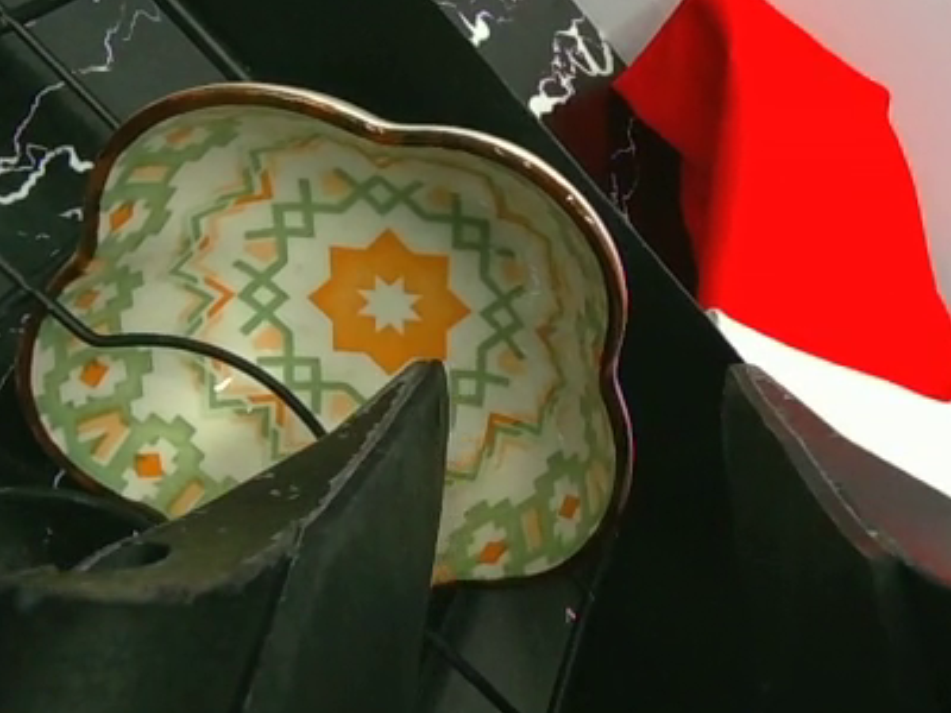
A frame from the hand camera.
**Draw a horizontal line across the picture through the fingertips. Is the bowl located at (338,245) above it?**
Yes.

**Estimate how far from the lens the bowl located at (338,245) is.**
Looks like 15.5 centimeters.

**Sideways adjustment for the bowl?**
About 4.1 centimeters to the left.

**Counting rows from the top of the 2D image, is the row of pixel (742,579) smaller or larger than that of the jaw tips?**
The row number is larger for pixel (742,579).

